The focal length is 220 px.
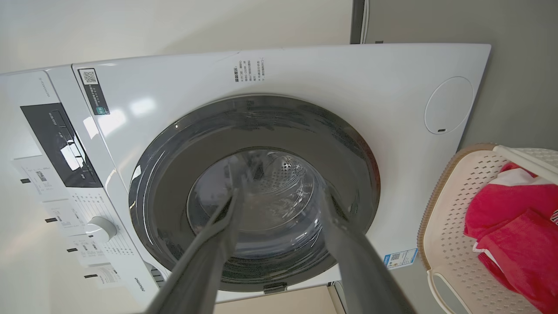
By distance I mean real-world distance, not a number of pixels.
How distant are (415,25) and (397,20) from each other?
0.081 m

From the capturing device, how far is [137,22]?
57.8 centimetres

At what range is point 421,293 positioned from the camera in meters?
0.653

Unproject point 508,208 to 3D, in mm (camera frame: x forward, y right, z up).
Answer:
(324, 370, -81)

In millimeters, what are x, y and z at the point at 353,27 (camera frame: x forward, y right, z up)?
(673, 244, 421)

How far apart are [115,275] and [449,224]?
77.7 cm

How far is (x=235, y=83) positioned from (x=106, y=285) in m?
0.639

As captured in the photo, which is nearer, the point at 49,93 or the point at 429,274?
the point at 49,93

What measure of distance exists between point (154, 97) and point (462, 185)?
1.789ft

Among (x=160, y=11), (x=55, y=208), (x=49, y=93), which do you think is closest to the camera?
(x=49, y=93)

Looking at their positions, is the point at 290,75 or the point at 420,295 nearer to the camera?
the point at 290,75

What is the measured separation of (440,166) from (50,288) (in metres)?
1.095

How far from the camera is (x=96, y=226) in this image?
0.418 m

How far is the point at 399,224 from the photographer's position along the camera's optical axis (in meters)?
0.536

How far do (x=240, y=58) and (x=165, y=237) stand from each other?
1.204 ft

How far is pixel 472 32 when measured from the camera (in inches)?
15.80

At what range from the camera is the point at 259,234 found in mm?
523

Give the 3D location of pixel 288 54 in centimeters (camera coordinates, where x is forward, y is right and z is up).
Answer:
(32.6, 1.6, 16.0)

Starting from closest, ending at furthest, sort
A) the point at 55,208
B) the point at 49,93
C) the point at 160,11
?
the point at 49,93, the point at 55,208, the point at 160,11

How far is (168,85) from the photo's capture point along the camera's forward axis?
12.98 inches

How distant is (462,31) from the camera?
16.51 inches

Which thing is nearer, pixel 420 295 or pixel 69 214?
pixel 69 214

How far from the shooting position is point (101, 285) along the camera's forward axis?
555mm
